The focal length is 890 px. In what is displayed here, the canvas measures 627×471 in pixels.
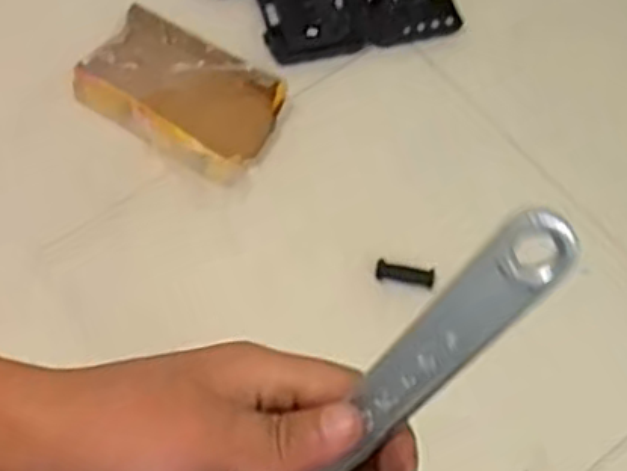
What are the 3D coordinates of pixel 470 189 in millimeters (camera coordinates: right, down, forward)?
(262, -79, 1519)

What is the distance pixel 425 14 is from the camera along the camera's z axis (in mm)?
1737

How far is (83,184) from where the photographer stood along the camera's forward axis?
5.103ft

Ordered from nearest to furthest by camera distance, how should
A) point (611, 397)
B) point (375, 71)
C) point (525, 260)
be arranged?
point (525, 260) < point (611, 397) < point (375, 71)

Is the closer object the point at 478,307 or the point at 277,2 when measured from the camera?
the point at 478,307

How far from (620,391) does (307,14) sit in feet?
2.880

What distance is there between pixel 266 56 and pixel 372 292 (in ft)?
1.639

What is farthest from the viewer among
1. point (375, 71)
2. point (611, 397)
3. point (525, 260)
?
point (375, 71)

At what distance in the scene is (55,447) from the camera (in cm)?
28.6

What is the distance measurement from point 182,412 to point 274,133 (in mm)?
1336

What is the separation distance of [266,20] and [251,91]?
0.210 m

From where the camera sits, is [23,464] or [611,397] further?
[611,397]

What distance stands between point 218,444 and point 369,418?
5.2cm

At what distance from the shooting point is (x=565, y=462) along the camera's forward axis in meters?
1.400

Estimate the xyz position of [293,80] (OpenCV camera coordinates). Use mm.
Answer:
(-37, -291, 1654)

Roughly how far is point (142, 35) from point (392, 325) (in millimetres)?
698

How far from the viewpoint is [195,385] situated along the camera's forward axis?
0.297 metres

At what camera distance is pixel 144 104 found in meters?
1.573

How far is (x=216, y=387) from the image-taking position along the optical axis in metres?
0.301

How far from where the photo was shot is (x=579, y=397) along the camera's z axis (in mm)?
1461

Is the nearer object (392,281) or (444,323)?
(444,323)

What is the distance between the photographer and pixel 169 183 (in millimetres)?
1554

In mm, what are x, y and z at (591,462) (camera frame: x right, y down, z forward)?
(412, 336, 1393)
